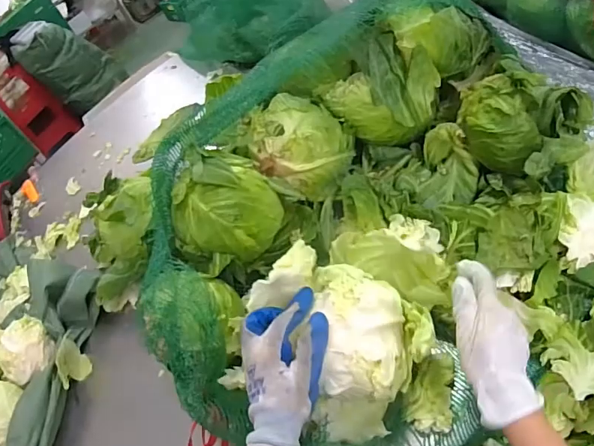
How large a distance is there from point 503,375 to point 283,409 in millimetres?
202

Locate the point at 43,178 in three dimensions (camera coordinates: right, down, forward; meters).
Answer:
(-0.728, -0.150, 1.182)

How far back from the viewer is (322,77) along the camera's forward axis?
2.345 ft

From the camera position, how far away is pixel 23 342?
0.667 metres

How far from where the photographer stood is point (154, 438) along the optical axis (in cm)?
71.5

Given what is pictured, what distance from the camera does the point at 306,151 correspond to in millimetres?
647

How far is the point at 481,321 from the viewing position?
380 millimetres

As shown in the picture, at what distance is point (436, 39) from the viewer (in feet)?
1.812

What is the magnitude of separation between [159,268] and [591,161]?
2.008 ft

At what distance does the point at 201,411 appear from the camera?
455 millimetres

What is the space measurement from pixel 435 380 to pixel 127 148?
0.904 metres

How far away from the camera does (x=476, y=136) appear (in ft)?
1.883

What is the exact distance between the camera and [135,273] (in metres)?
0.656

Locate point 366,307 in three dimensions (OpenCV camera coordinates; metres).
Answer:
(0.068, 0.083, 0.445)

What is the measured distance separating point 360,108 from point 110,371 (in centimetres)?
59.3

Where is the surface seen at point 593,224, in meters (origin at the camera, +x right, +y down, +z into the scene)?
(0.388, -0.011, 0.518)

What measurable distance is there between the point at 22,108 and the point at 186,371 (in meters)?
2.915
